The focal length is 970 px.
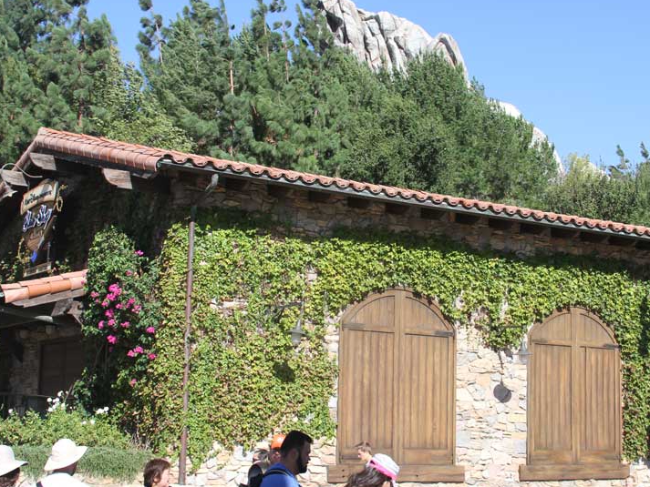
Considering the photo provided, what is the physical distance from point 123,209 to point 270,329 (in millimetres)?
2964

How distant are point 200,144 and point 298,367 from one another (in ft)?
54.0

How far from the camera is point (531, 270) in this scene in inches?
598

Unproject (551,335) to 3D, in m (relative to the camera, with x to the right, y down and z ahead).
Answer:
(3.62, 1.47, 15.31)

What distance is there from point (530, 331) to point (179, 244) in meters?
5.85

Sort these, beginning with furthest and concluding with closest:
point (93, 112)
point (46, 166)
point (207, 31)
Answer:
point (207, 31) > point (93, 112) > point (46, 166)

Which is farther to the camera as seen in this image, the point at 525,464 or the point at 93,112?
the point at 93,112

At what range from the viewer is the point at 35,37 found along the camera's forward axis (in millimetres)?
31860

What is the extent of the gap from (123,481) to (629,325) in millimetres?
8933

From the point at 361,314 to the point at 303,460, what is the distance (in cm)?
752

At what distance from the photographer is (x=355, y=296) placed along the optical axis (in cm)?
1360

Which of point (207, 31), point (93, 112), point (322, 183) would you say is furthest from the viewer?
point (207, 31)

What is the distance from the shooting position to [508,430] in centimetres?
1465

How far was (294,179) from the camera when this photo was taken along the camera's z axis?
1248cm

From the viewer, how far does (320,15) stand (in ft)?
109

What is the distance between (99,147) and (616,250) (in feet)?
28.0

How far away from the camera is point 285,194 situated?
43.2 ft

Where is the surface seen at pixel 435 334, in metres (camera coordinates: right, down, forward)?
(1.63, 1.35, 14.26)

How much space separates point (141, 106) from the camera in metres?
30.4

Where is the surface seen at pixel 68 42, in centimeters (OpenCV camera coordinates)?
(-751, -592, 2868)

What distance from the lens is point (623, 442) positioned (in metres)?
15.7

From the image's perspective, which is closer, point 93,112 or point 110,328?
point 110,328

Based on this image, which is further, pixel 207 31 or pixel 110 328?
pixel 207 31
